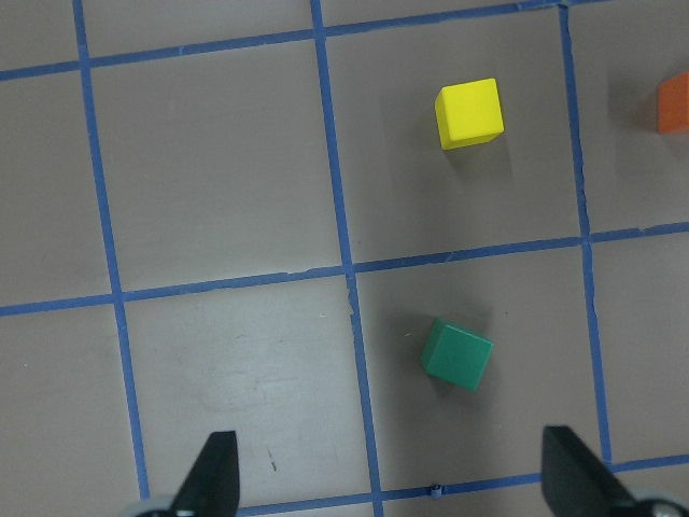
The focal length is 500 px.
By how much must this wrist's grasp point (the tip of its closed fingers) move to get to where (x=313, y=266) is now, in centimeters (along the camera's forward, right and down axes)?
(34.1, -4.6, -5.1)

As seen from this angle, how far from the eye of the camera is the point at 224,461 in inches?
5.15

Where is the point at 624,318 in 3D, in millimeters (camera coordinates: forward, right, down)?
(502, 279, 58)

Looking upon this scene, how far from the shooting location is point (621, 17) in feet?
1.605

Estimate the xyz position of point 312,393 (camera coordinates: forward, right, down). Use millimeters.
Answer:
(507, -35, 135)

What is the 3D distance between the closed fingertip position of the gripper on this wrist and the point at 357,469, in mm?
383

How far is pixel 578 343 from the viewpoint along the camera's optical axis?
503mm

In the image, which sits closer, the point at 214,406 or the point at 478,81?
the point at 478,81

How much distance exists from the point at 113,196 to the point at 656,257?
0.547 meters

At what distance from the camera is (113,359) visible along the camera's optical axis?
0.507 metres

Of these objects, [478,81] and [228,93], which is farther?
[228,93]

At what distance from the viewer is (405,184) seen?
1.632 feet

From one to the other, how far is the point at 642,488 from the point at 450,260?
1.008 feet

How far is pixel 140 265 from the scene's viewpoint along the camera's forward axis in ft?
1.650

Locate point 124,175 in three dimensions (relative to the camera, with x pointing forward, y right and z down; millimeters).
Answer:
(499, -223, -86)

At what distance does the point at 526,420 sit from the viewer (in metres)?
0.507

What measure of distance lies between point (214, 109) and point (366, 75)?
154 mm

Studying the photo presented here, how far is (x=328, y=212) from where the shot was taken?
1.638 feet

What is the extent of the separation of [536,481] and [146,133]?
0.529 metres

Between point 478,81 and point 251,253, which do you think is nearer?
point 478,81

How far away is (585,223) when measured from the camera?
1.634 ft

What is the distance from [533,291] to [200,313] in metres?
0.336

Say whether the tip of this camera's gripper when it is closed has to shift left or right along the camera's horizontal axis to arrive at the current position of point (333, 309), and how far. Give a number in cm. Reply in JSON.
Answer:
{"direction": "left", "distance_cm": 2.7}

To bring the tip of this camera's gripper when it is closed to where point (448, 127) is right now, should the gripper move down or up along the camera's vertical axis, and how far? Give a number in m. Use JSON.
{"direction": "up", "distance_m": 0.177}

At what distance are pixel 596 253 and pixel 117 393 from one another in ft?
1.654
